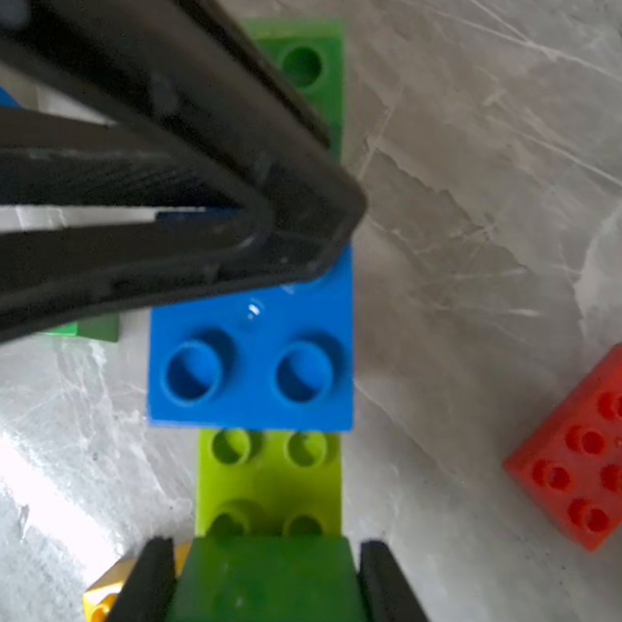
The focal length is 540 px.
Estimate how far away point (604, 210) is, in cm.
21.5
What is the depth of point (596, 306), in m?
0.209
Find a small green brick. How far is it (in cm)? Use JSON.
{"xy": [267, 481], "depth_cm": 10.5}
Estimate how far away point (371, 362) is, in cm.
21.2
